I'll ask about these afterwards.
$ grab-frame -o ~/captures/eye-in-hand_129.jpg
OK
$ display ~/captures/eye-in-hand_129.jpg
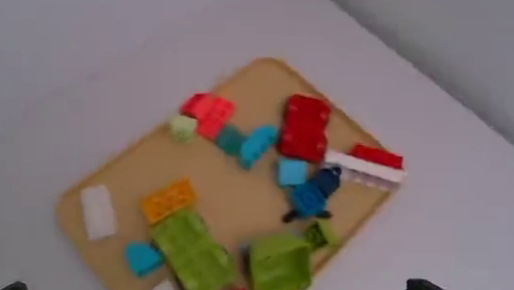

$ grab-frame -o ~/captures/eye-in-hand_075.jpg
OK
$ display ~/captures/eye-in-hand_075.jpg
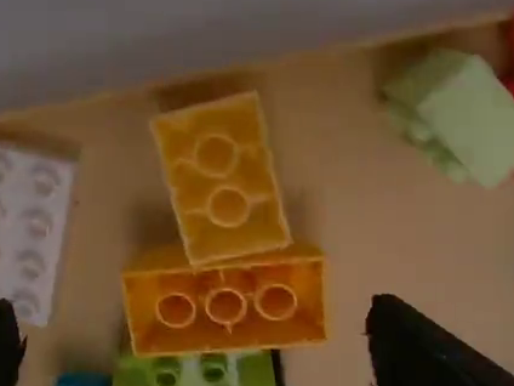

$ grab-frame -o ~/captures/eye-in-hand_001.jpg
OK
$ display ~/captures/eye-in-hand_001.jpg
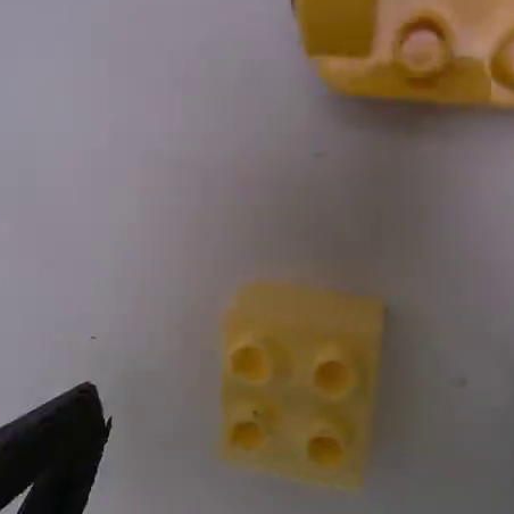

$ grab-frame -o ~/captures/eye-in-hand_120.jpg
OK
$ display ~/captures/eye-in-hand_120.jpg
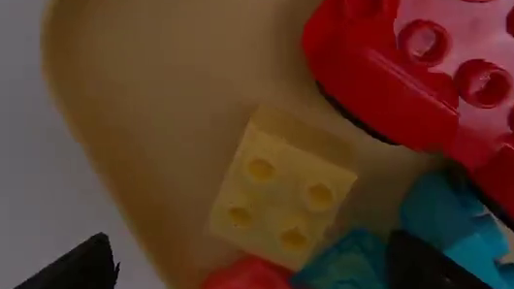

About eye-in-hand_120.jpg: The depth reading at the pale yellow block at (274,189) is eleven centimetres.
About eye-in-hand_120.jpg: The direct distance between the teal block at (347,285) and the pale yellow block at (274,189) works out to four centimetres.
